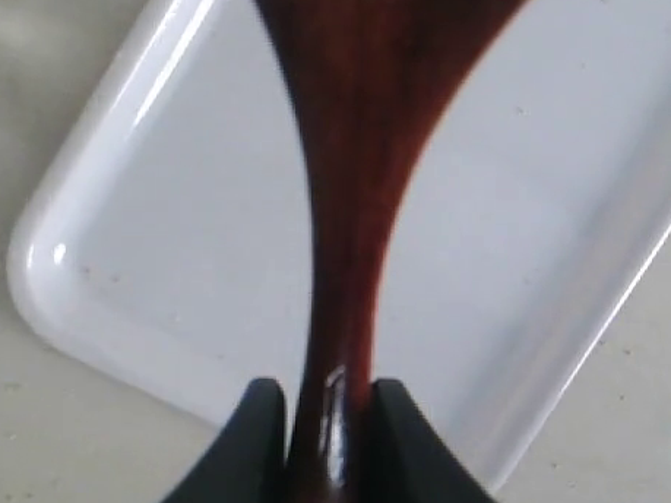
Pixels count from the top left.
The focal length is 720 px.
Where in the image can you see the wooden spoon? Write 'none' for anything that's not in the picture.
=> (360, 108)
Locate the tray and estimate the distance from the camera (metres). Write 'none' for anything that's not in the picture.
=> (142, 212), 0.23 meters
